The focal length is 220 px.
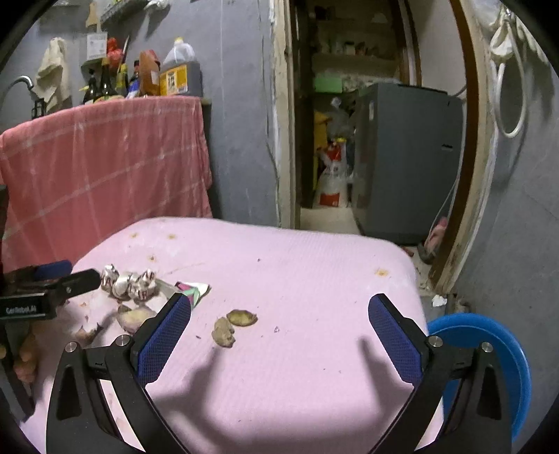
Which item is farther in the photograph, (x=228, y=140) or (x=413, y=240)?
(x=413, y=240)

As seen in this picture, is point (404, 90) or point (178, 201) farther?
point (404, 90)

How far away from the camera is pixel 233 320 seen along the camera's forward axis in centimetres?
16.3

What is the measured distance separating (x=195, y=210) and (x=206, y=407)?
1.794 ft

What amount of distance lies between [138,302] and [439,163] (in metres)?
1.193

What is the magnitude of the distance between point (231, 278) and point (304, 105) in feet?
4.437

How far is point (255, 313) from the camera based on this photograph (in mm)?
172

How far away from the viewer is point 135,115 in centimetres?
31.4

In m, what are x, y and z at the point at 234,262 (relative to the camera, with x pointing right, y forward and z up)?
(-0.048, 0.239, -0.033)

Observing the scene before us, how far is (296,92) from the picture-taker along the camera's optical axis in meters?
0.593

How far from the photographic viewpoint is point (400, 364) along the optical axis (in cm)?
6.6

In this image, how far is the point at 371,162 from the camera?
0.936 metres

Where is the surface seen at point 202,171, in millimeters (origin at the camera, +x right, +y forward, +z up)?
(-220, 587, 181)

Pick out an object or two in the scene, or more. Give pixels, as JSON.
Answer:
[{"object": "blue bin", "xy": [513, 366]}]

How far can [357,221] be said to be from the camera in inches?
50.72

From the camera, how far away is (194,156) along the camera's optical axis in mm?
540

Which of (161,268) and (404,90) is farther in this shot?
(404,90)

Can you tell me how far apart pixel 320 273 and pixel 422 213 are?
3.369ft
